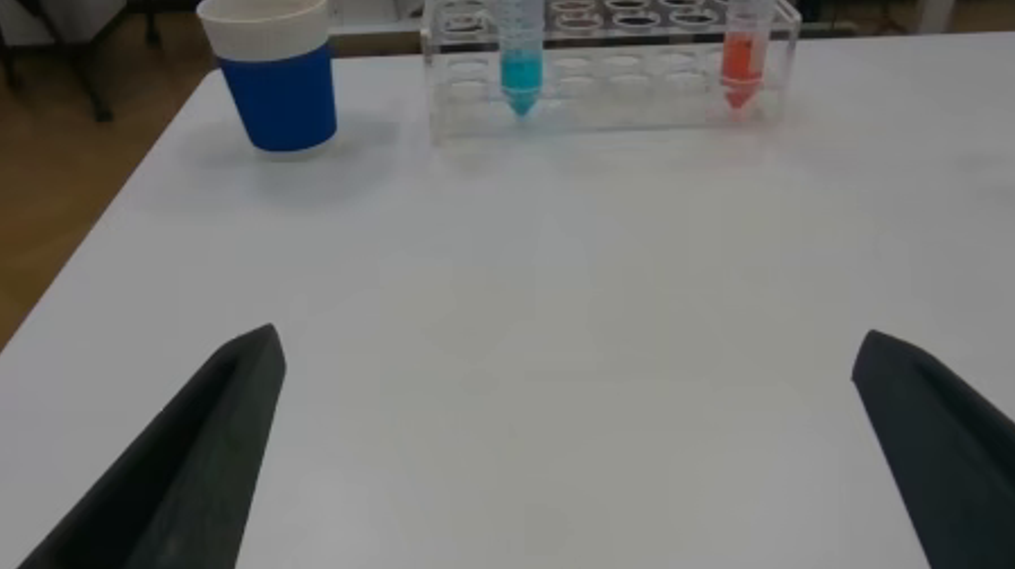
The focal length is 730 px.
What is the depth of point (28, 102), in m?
2.401
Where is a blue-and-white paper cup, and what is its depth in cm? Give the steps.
Location: (270, 93)
Endpoints: (224, 72), (327, 65)
Size in the image = √((327 − 224)² + (72 − 65)²) = 103 px
Physical size ≈ 6.2 cm
Depth = focal length × physical size ÷ size in the image = 730 × 6.2 ÷ 103 = 43.9 cm
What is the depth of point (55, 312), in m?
0.372
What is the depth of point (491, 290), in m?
0.376
